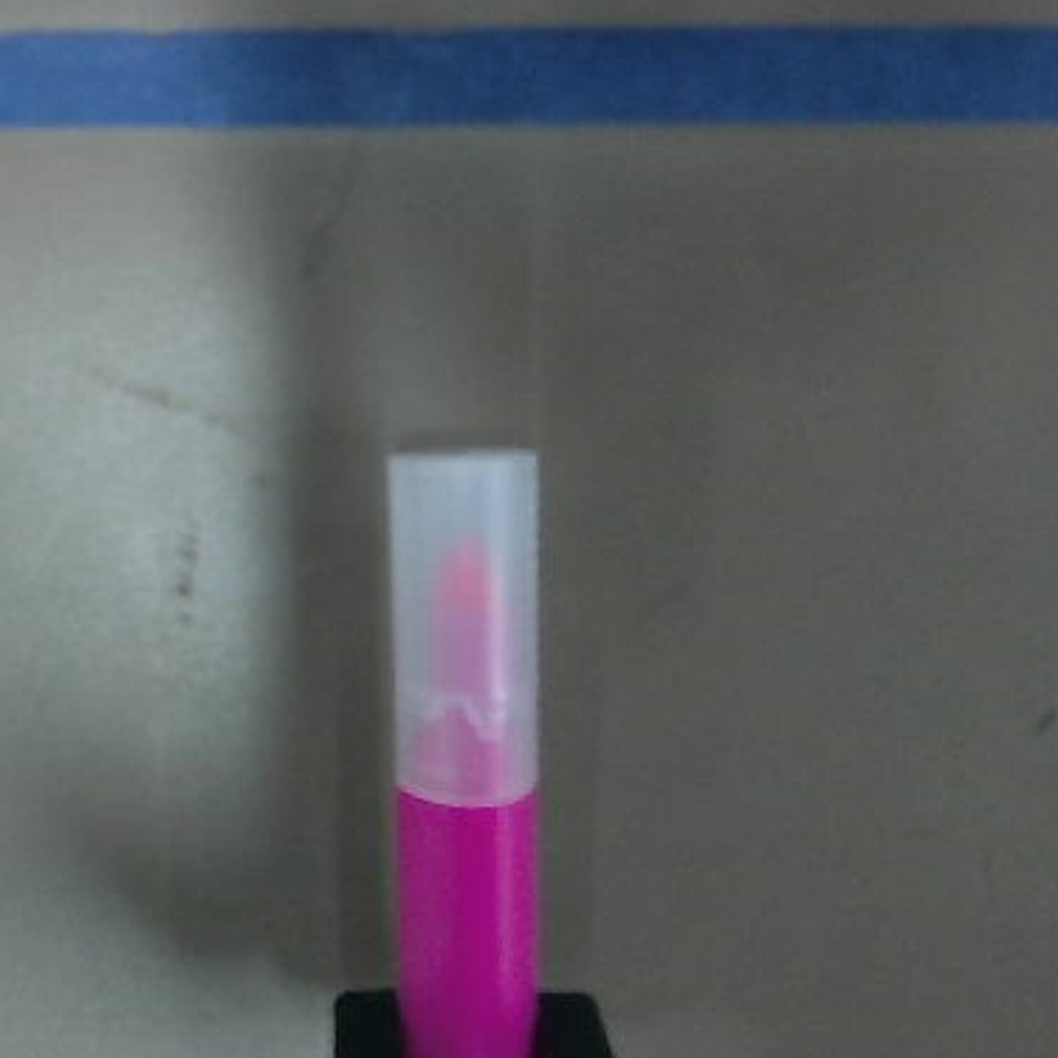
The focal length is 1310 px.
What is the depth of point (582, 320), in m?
0.148
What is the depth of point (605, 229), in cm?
14.6
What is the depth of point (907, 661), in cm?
15.6
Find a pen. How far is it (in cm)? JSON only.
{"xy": [458, 503], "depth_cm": 13.8}
